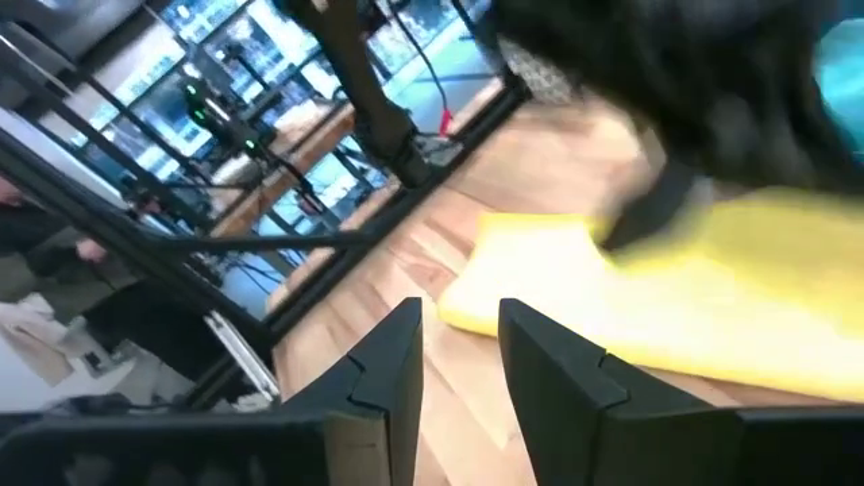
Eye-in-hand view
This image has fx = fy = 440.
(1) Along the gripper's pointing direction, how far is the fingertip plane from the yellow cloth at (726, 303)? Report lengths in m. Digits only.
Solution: 0.179
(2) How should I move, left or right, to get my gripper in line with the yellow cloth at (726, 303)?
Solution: right
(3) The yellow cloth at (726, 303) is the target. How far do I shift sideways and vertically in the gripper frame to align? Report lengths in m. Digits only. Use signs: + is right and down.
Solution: 0.199, 0.092
